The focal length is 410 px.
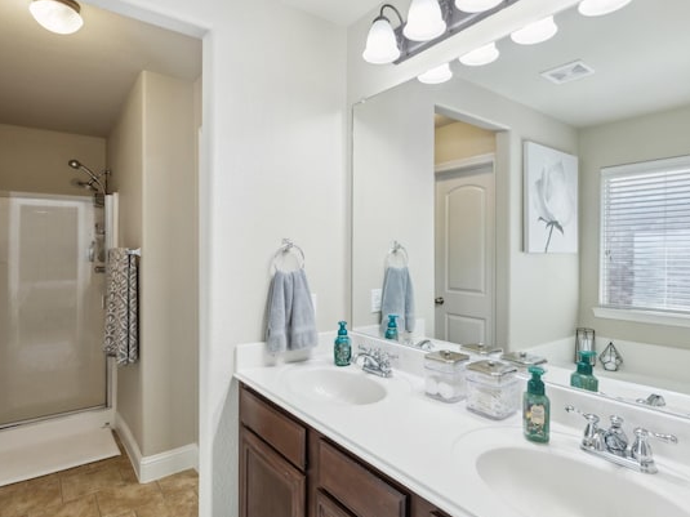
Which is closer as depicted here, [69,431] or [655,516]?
[655,516]

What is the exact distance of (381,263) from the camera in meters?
1.85

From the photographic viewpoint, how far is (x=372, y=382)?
155 cm

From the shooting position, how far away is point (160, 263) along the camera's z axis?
2.47 metres

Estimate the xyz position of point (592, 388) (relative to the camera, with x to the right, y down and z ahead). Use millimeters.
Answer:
(685, 360, 1122)

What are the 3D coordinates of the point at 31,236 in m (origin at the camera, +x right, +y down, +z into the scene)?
(-2.32, -0.16, 3.01)

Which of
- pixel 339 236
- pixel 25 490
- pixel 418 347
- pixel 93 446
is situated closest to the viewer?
pixel 418 347

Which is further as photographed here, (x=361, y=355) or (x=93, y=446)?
(x=93, y=446)

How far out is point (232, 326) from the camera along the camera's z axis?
5.40ft

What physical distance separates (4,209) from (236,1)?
8.06 ft

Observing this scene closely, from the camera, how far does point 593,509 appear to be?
0.90 metres

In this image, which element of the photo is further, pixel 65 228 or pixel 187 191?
pixel 65 228

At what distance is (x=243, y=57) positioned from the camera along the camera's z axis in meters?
1.66

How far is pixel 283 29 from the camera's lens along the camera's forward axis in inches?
69.5

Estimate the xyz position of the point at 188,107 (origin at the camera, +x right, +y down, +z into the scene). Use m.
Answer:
(-1.00, -0.96, 2.58)

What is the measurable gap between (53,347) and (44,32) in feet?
7.37

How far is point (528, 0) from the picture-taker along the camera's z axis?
123 cm

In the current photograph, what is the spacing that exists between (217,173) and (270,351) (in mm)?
748

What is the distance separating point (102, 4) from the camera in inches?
55.9

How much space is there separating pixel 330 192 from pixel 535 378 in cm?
121

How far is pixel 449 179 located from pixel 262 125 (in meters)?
0.81

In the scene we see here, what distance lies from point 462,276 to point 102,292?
9.66 feet

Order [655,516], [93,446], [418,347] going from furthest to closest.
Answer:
[93,446] → [418,347] → [655,516]
